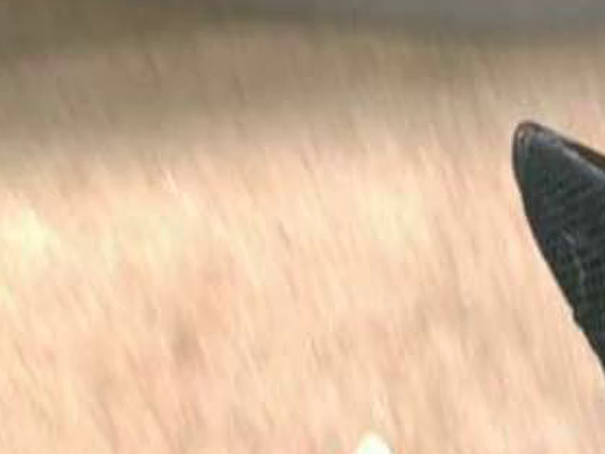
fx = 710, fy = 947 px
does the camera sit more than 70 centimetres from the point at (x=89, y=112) no
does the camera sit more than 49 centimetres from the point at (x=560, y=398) no
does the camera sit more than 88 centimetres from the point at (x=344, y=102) no
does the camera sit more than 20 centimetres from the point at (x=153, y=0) yes
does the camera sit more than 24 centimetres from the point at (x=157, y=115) yes
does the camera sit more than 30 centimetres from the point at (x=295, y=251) yes
